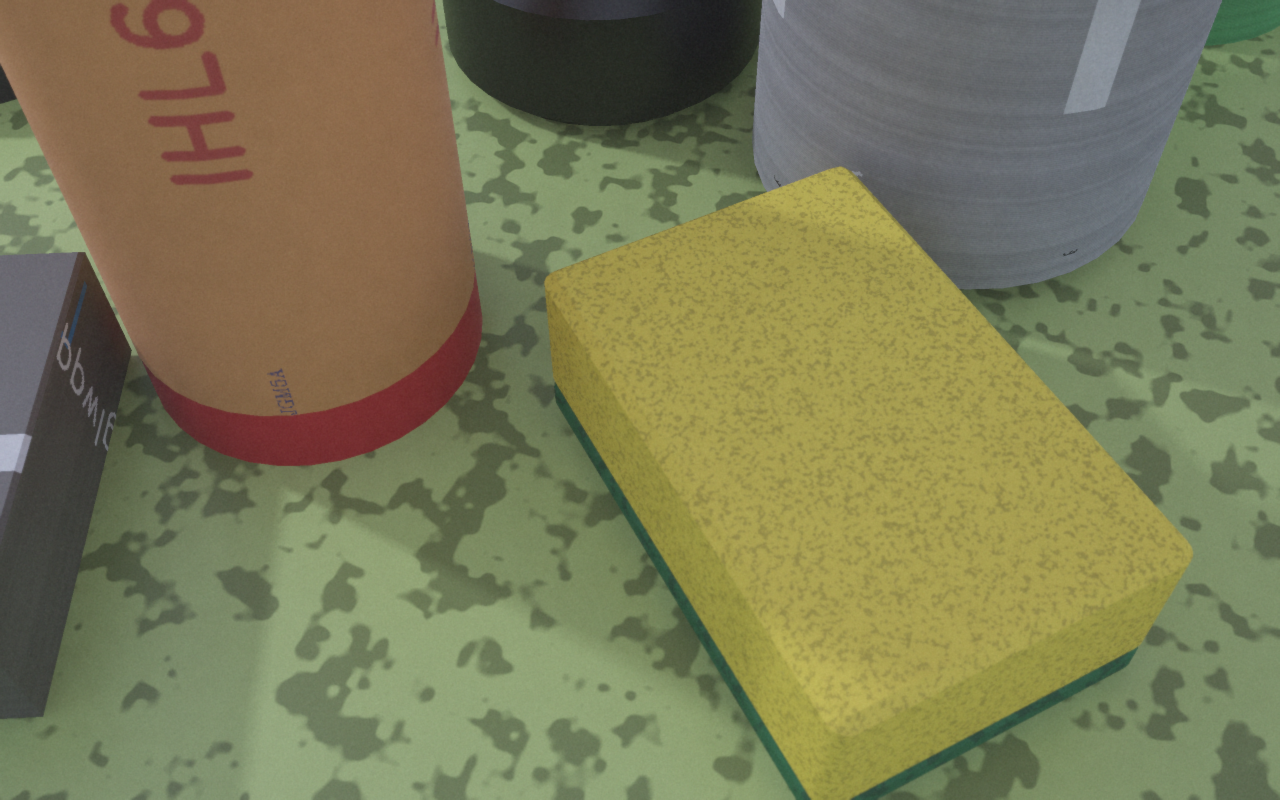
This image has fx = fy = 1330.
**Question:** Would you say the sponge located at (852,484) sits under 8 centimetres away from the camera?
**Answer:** No

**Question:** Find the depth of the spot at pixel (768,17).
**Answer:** 25.0 centimetres

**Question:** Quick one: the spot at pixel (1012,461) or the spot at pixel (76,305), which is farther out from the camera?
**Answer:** The spot at pixel (76,305)

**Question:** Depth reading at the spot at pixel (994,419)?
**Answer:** 20.3 centimetres

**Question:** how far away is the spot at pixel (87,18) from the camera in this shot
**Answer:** 16.6 centimetres

